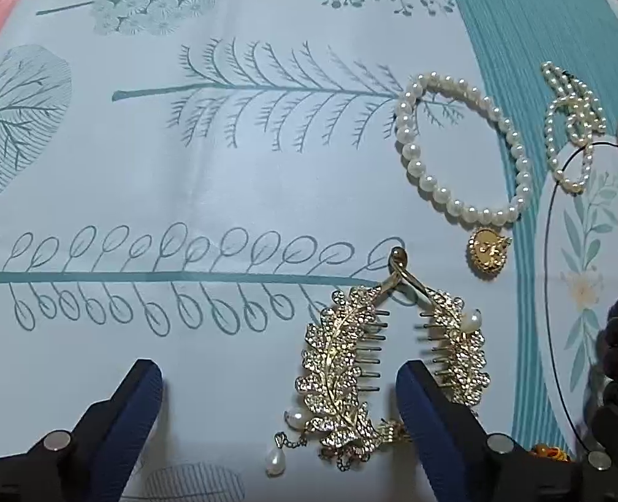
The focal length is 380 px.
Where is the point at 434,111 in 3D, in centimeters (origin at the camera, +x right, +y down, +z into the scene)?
(6.0, -6.6, 16.3)

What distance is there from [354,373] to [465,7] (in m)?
0.224

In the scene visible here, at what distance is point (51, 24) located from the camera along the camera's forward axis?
0.158 meters

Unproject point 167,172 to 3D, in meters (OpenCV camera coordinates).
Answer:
(-0.056, -0.032, 0.142)

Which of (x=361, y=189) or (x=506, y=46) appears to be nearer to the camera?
(x=361, y=189)

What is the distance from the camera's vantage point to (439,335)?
0.451ft

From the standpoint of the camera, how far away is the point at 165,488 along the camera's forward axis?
11.3cm

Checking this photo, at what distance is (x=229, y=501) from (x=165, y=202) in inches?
4.61

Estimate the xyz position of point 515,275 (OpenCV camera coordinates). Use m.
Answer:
(0.091, 0.010, 0.148)

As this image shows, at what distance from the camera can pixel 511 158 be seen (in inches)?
6.39

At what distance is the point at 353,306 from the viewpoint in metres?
0.133

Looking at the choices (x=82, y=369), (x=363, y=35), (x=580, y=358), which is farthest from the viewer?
(x=363, y=35)

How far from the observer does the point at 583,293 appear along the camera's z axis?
0.151 m

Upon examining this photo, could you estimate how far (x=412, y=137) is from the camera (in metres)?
0.150

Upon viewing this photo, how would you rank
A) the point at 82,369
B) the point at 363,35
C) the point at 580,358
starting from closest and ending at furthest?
the point at 82,369, the point at 580,358, the point at 363,35

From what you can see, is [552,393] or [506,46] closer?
[552,393]

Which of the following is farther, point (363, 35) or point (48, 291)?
point (363, 35)

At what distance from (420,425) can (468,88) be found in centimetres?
15.5

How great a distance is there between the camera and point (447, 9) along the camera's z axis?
186mm

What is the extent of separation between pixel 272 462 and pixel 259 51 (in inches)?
6.93

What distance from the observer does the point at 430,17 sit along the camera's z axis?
0.594 ft

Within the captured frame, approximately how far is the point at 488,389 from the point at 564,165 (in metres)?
0.125

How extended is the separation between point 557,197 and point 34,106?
26.8cm
